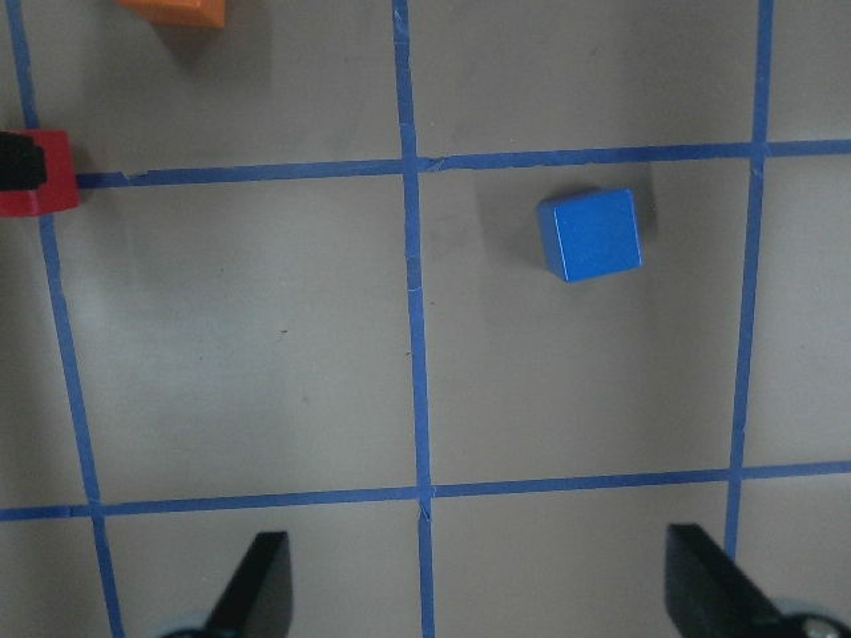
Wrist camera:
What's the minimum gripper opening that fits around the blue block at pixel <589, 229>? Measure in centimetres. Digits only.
5.8
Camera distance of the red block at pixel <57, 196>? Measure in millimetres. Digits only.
381
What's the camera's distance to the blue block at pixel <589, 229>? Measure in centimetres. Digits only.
37.9
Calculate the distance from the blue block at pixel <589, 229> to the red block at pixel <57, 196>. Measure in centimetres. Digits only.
32.8
